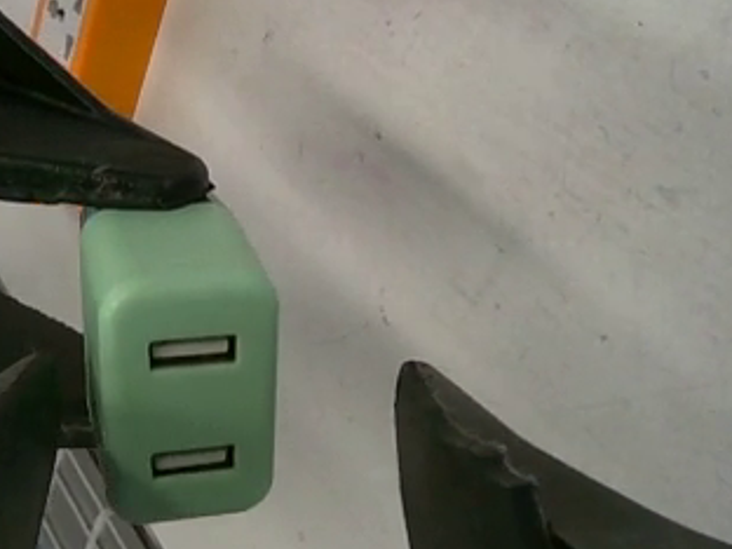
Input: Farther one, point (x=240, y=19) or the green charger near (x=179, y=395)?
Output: point (x=240, y=19)
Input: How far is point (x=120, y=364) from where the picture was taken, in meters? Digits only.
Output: 0.124
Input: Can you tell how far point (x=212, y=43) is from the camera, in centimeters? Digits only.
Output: 35.0
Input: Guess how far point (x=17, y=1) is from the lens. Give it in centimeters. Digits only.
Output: 46.6
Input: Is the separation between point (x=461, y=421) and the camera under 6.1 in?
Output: Yes
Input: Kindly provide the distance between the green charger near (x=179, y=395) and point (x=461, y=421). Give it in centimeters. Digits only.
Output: 4.0
